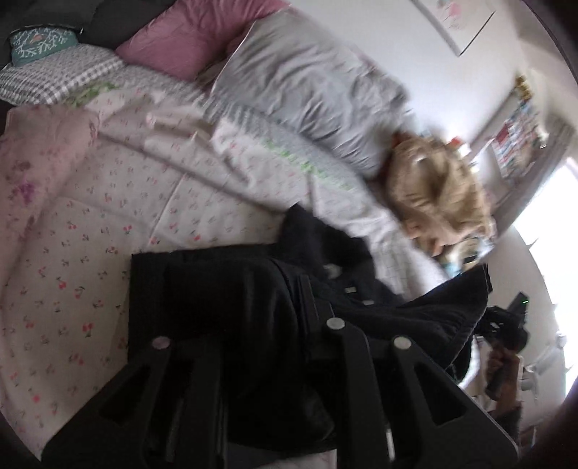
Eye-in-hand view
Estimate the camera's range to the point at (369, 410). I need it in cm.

4 cm.

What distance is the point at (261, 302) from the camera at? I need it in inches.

4 in.

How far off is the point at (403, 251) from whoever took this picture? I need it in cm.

69 cm.

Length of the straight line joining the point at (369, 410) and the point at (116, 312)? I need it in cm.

26 cm.

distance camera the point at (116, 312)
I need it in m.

0.19 m.

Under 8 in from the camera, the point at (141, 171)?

No.

